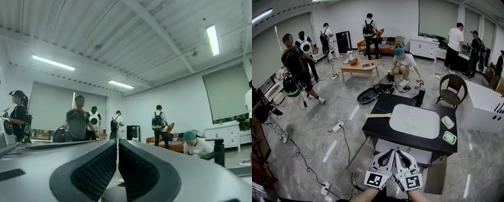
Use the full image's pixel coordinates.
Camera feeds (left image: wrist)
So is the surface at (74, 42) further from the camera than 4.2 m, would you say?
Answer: no
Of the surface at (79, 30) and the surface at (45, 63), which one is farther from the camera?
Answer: the surface at (45, 63)
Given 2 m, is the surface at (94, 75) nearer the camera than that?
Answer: no
